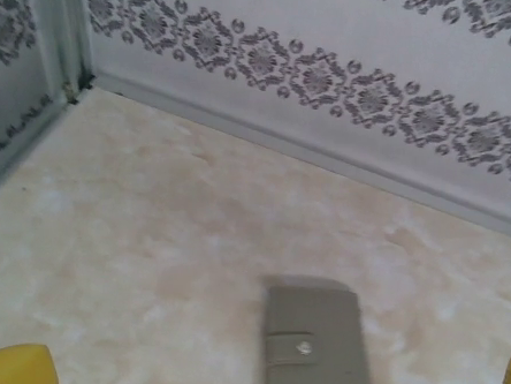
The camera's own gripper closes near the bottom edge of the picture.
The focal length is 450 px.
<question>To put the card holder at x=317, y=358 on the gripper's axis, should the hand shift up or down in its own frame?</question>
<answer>down</answer>
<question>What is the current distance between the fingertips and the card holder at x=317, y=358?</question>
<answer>~25.5 cm</answer>
